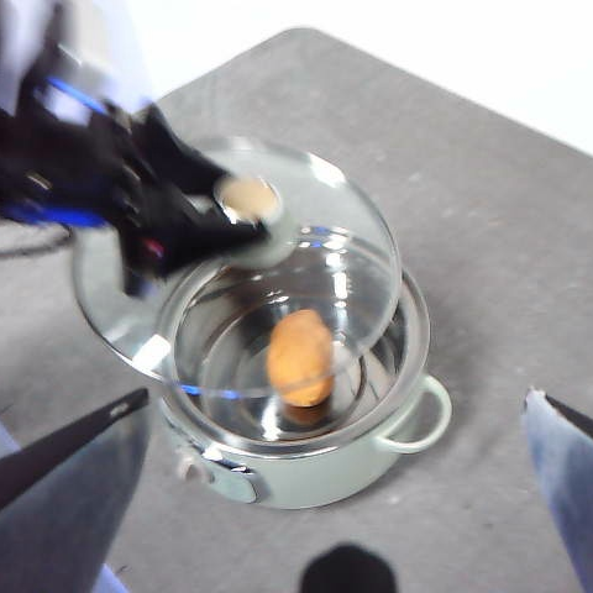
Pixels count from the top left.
left or right the potato located at (x=302, y=356): Left
TCP to the potato located at (x=302, y=356) along tool axis: 329 mm
